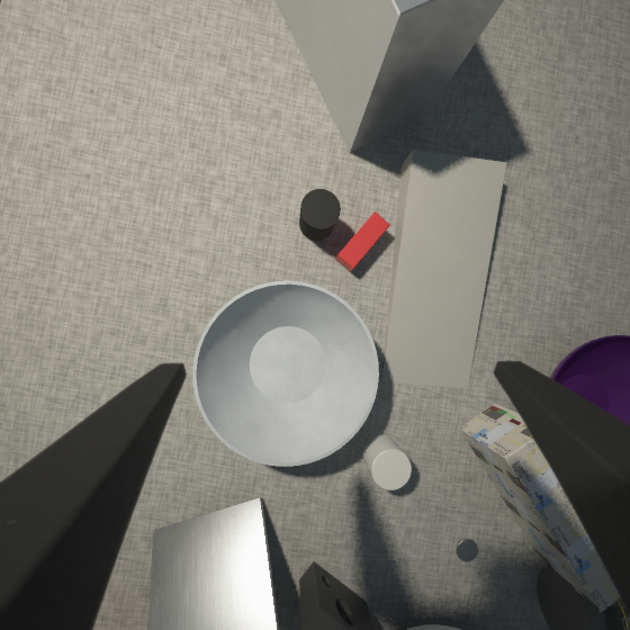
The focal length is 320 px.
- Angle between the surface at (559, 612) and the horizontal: 90 degrees
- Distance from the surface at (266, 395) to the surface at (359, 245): 16 cm
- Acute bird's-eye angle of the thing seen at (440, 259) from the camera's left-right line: 84 degrees
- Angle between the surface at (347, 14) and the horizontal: 90 degrees
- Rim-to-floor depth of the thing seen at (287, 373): 5 cm
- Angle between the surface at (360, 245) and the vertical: 90 degrees
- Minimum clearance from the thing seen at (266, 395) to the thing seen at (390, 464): 3 cm
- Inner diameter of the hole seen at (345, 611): 2 cm
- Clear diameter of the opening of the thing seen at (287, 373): 14 cm
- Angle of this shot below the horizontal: 86 degrees
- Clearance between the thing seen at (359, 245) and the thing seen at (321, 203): 2 cm
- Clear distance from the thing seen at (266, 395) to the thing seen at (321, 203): 5 cm
